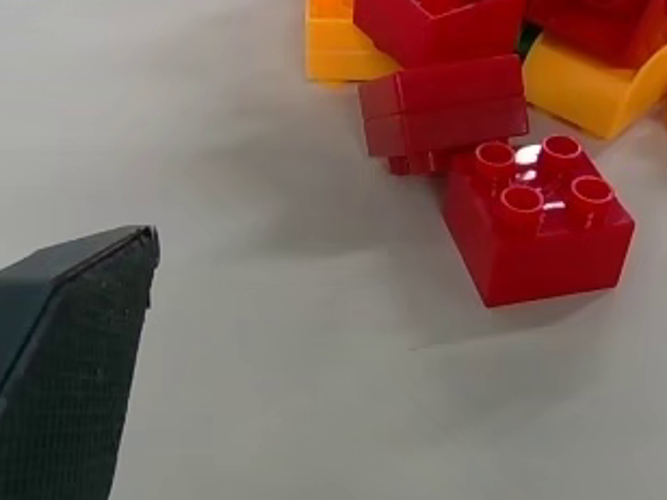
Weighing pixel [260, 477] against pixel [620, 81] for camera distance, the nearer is pixel [260, 477].
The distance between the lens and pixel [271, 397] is 16.2 centimeters.
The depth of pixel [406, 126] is 19.5 centimeters.
